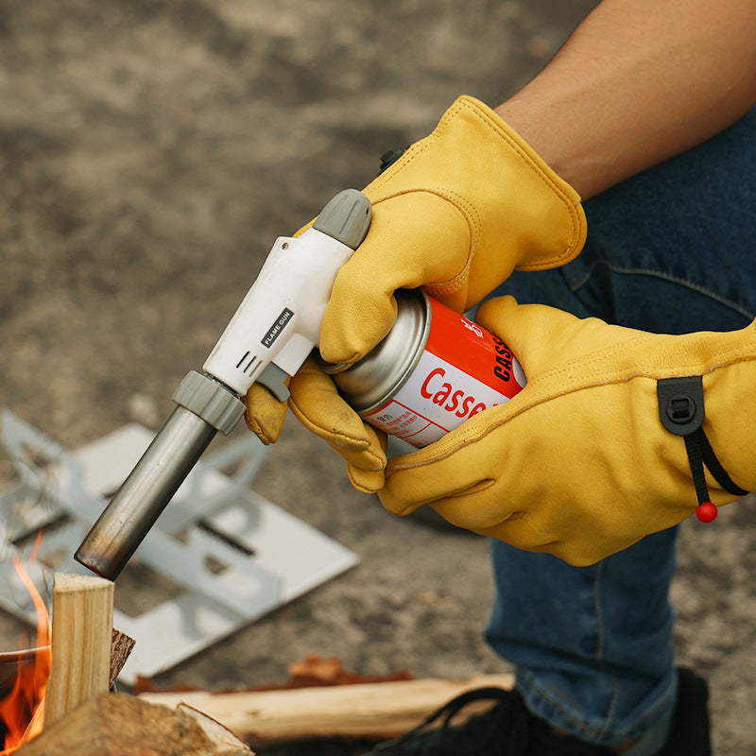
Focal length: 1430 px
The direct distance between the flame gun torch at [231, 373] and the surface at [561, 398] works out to 5 inches.
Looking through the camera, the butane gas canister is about 24 inches away.
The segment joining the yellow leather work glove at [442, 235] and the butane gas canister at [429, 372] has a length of 2 inches.
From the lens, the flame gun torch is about 23 inches away.
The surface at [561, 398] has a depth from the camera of 23 inches.
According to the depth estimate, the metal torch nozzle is 22 inches from the camera.
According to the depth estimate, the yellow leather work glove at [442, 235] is 24 inches from the camera.
